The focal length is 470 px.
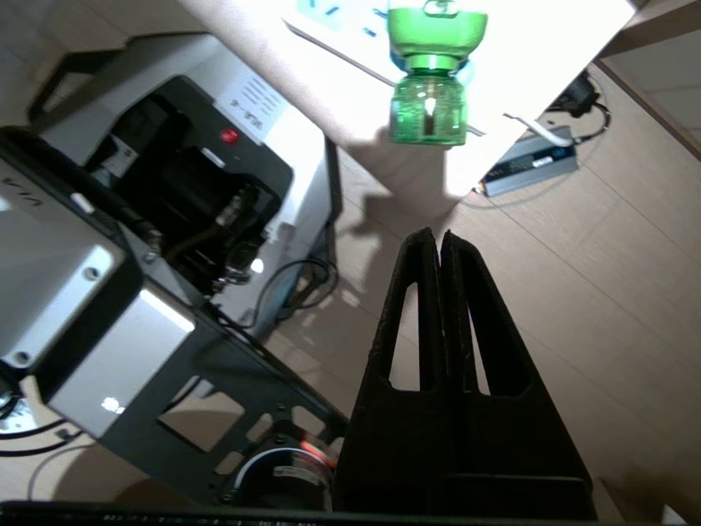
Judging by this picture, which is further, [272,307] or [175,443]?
[272,307]

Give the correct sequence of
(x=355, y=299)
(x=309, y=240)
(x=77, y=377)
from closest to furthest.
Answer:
(x=77, y=377), (x=309, y=240), (x=355, y=299)

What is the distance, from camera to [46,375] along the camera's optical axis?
0.431 metres

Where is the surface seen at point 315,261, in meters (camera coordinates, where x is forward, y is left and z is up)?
(0.938, 0.066, 0.004)

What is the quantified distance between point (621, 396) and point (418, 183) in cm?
109.7

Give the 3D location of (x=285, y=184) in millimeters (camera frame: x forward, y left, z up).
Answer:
(882, 118, 144)

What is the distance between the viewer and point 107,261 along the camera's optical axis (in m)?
0.419

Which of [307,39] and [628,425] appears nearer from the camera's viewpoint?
[307,39]

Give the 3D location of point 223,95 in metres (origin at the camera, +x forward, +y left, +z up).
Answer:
(0.845, 0.219, 0.293)

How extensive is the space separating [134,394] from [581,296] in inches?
39.29

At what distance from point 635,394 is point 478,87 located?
1.131 m

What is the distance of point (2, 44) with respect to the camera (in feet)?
3.632

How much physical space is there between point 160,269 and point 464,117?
1.025 ft

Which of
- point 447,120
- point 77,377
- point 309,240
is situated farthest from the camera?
point 309,240

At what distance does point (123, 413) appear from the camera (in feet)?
1.432

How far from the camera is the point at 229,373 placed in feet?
1.416

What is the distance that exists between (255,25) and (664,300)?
1.130m

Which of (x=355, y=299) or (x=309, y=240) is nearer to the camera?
(x=309, y=240)

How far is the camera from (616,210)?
102.7 cm

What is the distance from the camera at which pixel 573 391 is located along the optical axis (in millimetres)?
1154

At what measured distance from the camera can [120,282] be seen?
422mm

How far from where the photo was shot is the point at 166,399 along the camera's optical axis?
1.434ft

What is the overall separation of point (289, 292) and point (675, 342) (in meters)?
0.943
